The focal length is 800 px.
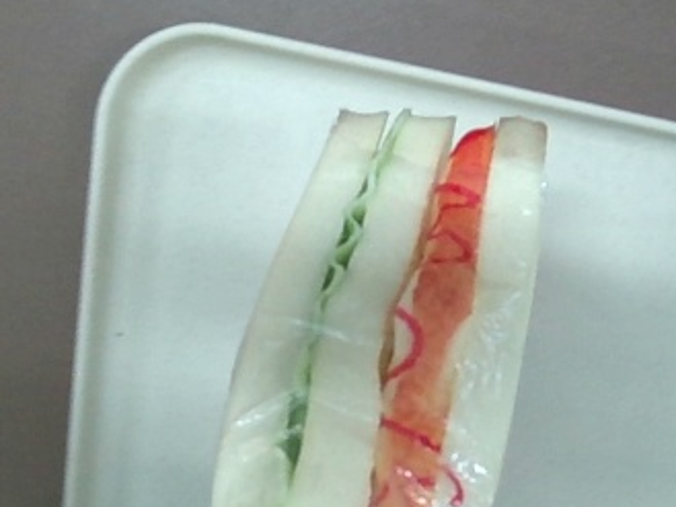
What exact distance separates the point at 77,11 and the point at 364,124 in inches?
5.44

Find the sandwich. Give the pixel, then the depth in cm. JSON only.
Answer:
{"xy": [377, 473], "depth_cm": 12.3}

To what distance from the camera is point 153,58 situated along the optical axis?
0.261m

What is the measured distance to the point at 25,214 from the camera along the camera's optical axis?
0.275m

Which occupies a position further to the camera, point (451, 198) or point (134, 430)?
point (134, 430)

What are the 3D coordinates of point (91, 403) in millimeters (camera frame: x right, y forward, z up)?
(-86, 280, -53)

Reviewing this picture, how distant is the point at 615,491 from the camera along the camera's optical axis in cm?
27.6

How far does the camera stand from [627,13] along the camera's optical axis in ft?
0.823

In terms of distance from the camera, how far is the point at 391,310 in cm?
13.7

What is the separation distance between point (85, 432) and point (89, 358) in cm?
2.7

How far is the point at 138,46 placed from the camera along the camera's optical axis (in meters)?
0.258

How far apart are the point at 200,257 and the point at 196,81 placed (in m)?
0.056

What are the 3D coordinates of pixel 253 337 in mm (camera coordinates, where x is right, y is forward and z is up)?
(-14, 137, -15)

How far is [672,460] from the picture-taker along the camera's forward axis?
0.896 feet

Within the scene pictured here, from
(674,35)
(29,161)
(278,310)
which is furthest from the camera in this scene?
(29,161)

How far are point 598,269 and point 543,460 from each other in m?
0.072

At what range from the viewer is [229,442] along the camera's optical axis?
12.8cm

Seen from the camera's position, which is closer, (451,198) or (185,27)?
(451,198)
